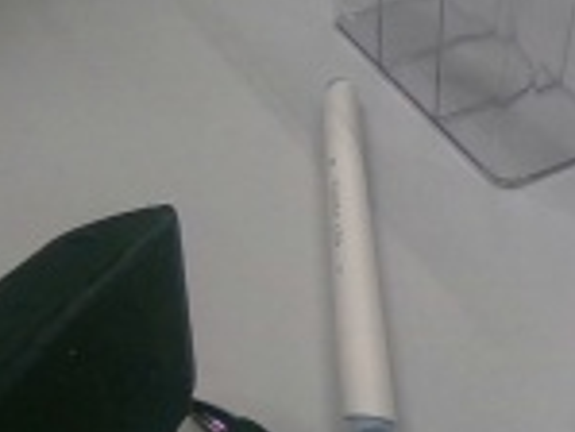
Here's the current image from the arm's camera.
- camera range to the spot at (314, 82): 32 cm
- depth reading for the spot at (225, 217): 27 cm
- the spot at (225, 217) to the spot at (546, 349) dist: 11 cm
- viewer distance to the spot at (546, 349): 22 cm
- the spot at (302, 279) distance from viewpoint: 25 cm
- the spot at (511, 287) depth estimate: 24 cm
- farther of the spot at (511, 190) and the spot at (102, 364): the spot at (511, 190)
